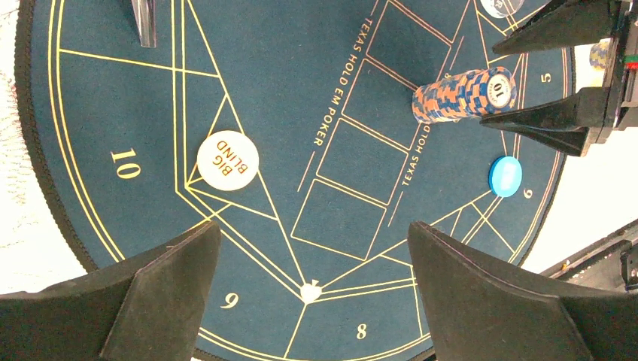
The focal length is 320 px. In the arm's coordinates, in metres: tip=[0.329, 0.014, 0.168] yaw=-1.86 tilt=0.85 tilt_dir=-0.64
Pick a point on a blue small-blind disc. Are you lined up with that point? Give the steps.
Blue small-blind disc: at (505, 172)
Going straight down, the gripper lands at: (256, 191)
Gap right in the image ≈ 0.302 m
Gap up in the image ≈ 0.013 m
Image right, in the arm's axes = (cos(yaw), sin(yaw)) = (cos(-1.86), sin(-1.86)) = (-0.285, -0.958)
Image up, in the arm's axes = (-sin(yaw), cos(yaw)) = (0.958, -0.285)
Move = gap right × image right + gap up × image up = 0.302 × (-0.285, -0.958) + 0.013 × (0.958, -0.285) = (-0.074, -0.293) m
New position = tip + move = (0.329, 0.014) + (-0.074, -0.293) = (0.255, -0.279) m
Length of the move = √((-0.074)² + (-0.293)²) = 0.302 m
Lined up (within 0.02 m)? 0.302 ≥ 0.02, so no
